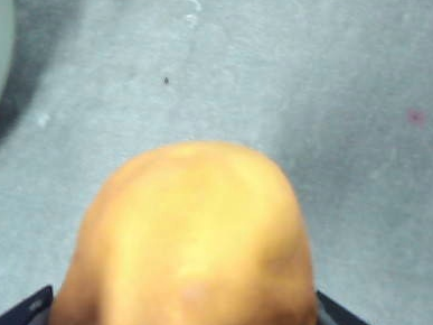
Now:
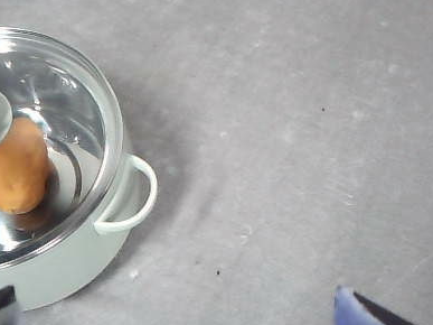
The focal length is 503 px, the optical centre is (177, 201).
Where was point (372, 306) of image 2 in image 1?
on the gripper
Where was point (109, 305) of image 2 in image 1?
[19, 174]
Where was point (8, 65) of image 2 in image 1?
out of view
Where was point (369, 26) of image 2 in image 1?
out of view
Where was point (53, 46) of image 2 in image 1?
out of view
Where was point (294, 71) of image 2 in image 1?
out of view
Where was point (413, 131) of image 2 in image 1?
out of view
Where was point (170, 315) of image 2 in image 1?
[113, 161]
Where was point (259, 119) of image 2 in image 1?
out of view
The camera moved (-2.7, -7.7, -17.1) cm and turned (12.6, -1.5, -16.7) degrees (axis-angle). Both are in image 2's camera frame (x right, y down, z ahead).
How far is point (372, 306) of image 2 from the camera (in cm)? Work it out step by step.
Same point in image 1: it moves with the camera, so can't triangulate
Estimated depth ≈ 11.7 cm
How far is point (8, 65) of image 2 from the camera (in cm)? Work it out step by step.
Same point in image 1: out of view, so can't triangulate
Estimated depth ≈ 48.2 cm
